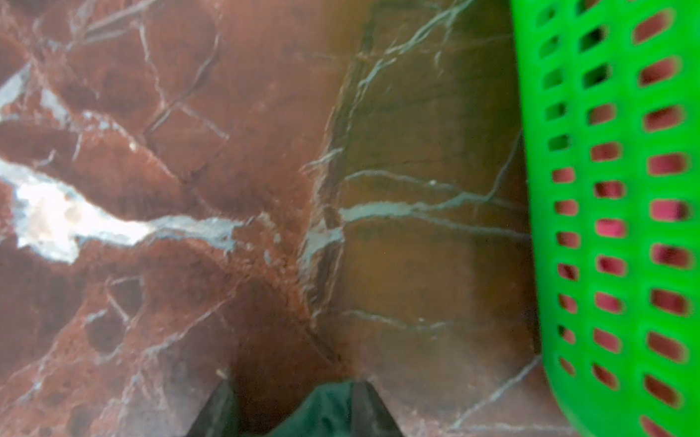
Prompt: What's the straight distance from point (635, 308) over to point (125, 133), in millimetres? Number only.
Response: 125

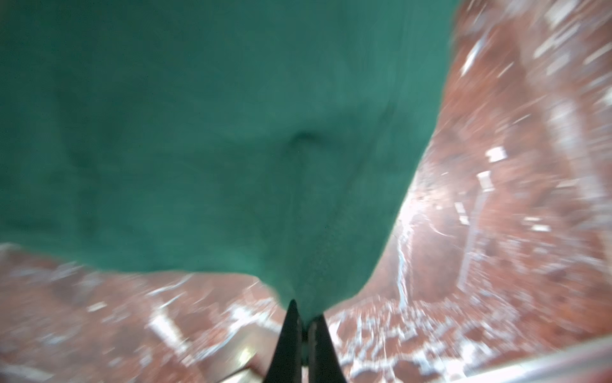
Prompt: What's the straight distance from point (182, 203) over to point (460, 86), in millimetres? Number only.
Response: 172

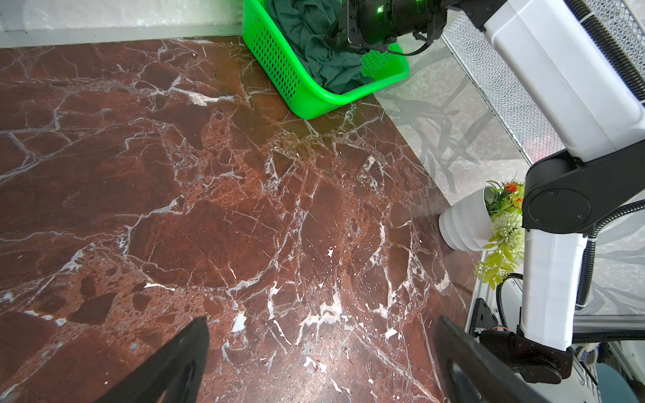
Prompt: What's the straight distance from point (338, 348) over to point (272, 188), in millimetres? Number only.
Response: 233

